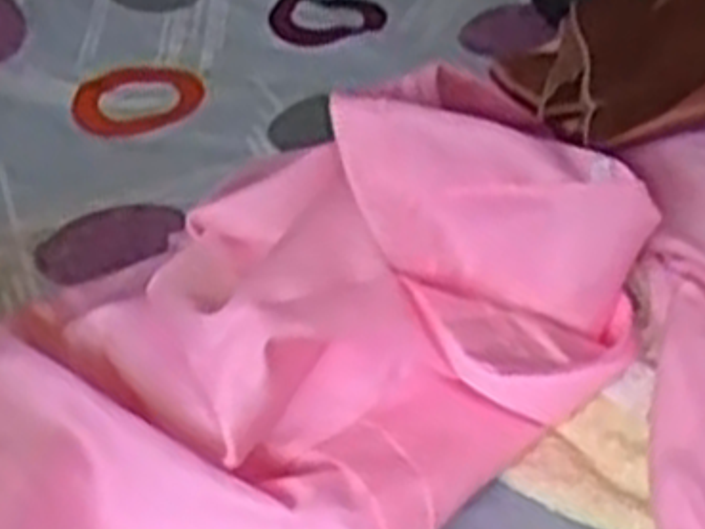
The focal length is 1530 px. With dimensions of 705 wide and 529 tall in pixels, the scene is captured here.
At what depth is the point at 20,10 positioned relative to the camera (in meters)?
1.10

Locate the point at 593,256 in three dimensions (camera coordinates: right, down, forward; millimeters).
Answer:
(109, -3, 692)

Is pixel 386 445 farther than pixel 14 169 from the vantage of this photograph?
No

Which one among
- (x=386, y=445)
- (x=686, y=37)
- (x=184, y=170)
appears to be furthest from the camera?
(x=184, y=170)

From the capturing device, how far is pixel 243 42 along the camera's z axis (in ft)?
3.59

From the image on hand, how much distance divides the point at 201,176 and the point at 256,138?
0.06 metres

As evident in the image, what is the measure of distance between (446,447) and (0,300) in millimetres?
292

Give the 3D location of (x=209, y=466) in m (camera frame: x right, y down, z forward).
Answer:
(-0.063, 0.089, 0.673)

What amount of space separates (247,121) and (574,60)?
270mm

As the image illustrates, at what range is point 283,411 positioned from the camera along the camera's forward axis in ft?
2.28

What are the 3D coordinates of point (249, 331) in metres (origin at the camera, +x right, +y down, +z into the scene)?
(-0.045, 0.029, 0.667)

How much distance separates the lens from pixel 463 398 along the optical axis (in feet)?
2.36

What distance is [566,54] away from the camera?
846 mm

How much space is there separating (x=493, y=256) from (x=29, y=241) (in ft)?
1.08

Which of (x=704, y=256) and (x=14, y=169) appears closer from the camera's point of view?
(x=704, y=256)

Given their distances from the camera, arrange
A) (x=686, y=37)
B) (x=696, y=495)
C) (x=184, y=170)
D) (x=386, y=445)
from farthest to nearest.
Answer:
(x=184, y=170) → (x=686, y=37) → (x=386, y=445) → (x=696, y=495)

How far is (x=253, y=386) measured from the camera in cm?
67.4

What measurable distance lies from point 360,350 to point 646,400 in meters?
0.13

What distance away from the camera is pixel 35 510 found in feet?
2.19

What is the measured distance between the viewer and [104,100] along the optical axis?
1.05m

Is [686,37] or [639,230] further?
[686,37]

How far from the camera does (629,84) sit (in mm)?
834

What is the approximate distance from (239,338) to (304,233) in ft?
0.24
